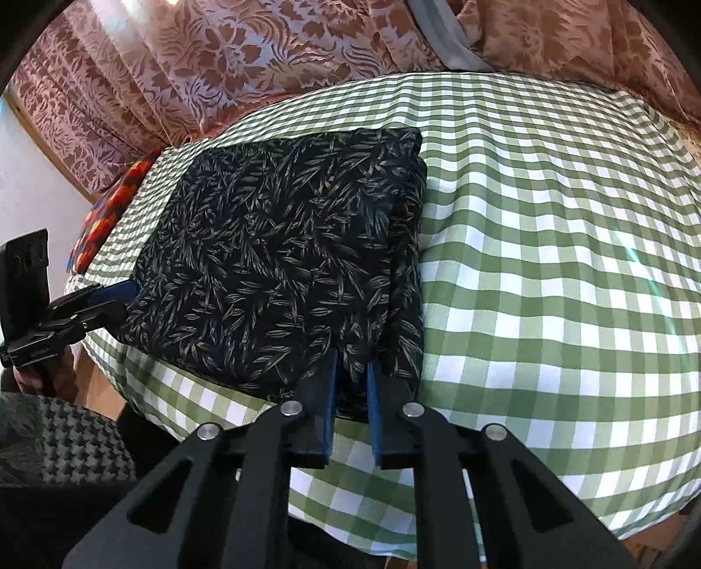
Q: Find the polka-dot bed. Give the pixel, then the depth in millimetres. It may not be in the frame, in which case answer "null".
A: null
Q: What's the camera's distance to point x=503, y=330?
A: The estimated depth of point x=503, y=330 from the camera is 130mm.
Q: Give a pixel on the dark leaf-print pants, and its distance along the optical axis in millimetres. It may not be in the frame, in which case answer "null".
A: x=280, y=262, 149mm
Q: Tell me: point x=281, y=487 or the green-and-white checked bed @ x=548, y=244, which is nearer the camera? It may not be in the frame, in which case answer "null".
A: Out of point x=281, y=487 and the green-and-white checked bed @ x=548, y=244, closest to the camera is point x=281, y=487.
